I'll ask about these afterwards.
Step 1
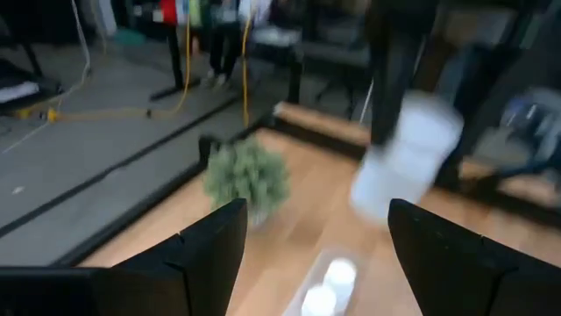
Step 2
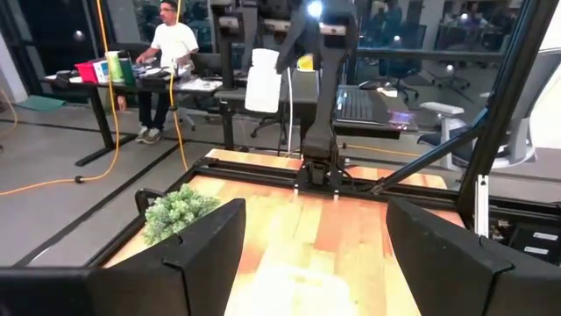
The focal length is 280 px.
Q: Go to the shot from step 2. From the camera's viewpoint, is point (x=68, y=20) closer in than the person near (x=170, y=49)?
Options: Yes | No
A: No
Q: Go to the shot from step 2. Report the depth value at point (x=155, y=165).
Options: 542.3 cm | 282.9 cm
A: 282.9 cm
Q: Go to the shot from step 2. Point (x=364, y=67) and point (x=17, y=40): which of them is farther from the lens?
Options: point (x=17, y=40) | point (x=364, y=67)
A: point (x=17, y=40)
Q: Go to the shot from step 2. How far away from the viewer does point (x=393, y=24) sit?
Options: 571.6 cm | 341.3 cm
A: 341.3 cm
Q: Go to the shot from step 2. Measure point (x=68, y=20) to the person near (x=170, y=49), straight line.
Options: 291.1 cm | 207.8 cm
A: 291.1 cm
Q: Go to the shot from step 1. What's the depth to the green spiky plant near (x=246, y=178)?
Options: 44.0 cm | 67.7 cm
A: 44.0 cm
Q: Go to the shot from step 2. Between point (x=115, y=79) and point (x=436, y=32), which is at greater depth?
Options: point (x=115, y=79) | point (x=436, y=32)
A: point (x=436, y=32)
